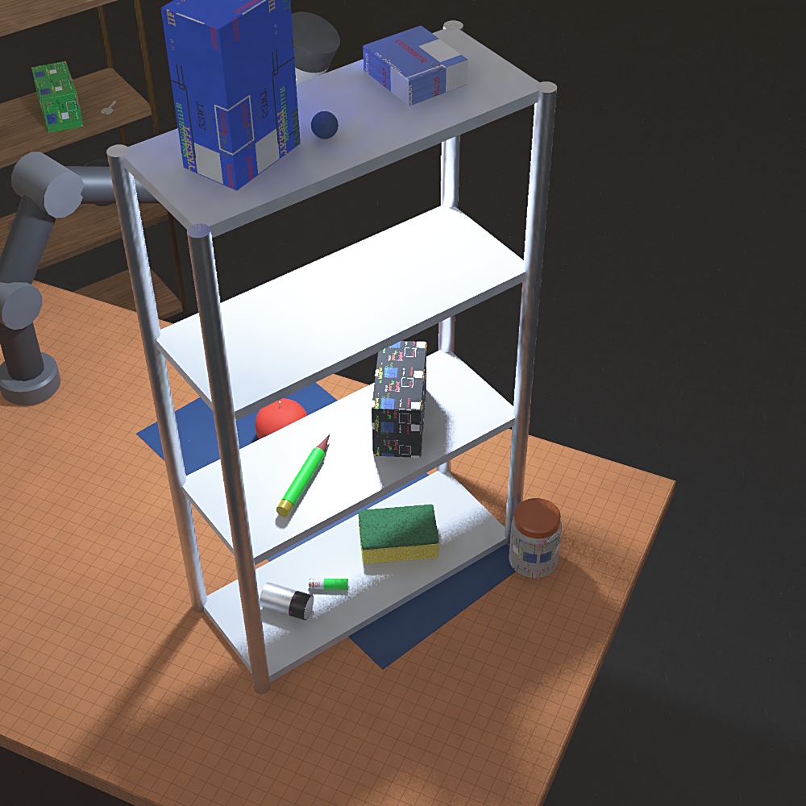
Has the ball at (324, 125) got more than 3 m of space between it and the camera?
[A] No
[B] Yes
[A]
What is the distance between the camera and the box at (415, 65)?
[A] 0.4 m
[B] 0.9 m
[C] 0.6 m
[D] 1.3 m
[D]
i need the depth for the marker at (302, 479)
[A] 3.4 m
[B] 1.6 m
[B]
Tell me the distance from the viewpoint to point (260, 388).
[A] 0.9 m
[B] 1.4 m
[B]
At what distance from the camera does point (285, 395) appear?
[A] 1.4 m
[B] 2.5 m
[A]
Estimate how far from the lens point (434, 467) is.
[A] 0.8 m
[B] 0.4 m
[C] 1.6 m
[C]
